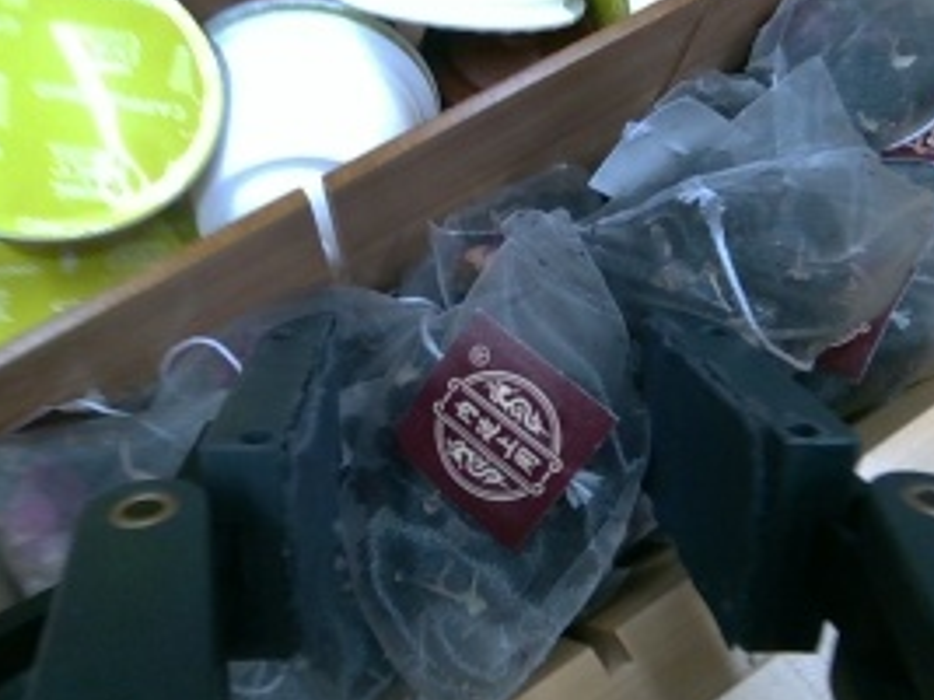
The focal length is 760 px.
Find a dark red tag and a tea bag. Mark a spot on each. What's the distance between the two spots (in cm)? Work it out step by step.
Dark red tag: at (501, 428), depth ~ 9.6 cm
Tea bag: at (470, 603), depth ~ 9.2 cm
Offset across the image ~ 2.1 cm
Depth offset = 9.6 - 9.2 = 0.4 cm
Total distance = sqrt(offset across the image**2 + depth offset**2) = sqrt(2.1**2 + 0.4**2) = 2.1 cm
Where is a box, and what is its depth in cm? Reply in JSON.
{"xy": [641, 666], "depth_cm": 8.6}
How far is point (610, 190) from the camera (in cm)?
11.4
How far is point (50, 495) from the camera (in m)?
0.103
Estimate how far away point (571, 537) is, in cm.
9.5
